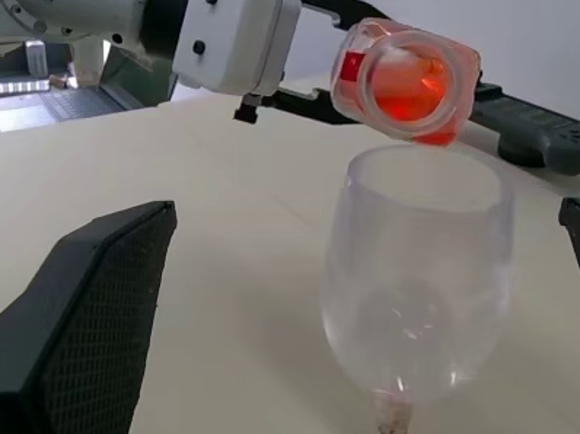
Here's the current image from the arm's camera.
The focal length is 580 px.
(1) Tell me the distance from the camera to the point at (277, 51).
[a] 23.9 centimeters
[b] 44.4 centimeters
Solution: [a] 23.9 centimeters
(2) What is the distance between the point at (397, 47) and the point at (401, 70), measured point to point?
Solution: 0.9 centimeters
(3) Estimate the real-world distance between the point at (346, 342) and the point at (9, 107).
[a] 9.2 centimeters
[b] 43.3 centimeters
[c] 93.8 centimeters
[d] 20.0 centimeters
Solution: [c] 93.8 centimeters
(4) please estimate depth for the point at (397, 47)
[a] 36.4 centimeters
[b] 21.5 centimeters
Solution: [b] 21.5 centimeters
